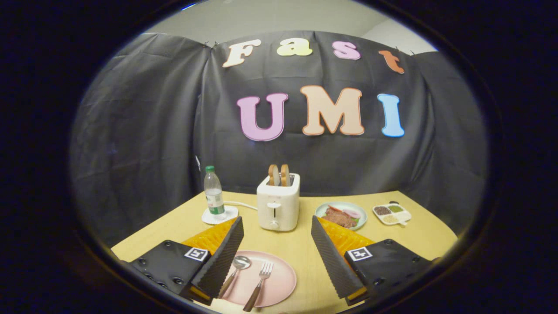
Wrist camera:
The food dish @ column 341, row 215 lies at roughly 44 centimeters from the camera.
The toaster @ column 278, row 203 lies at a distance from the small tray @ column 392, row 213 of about 47 centimeters.
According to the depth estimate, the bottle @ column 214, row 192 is 44 centimeters from the camera.
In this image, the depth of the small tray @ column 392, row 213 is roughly 41 centimeters.
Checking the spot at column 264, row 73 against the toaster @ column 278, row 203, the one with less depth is the toaster @ column 278, row 203.
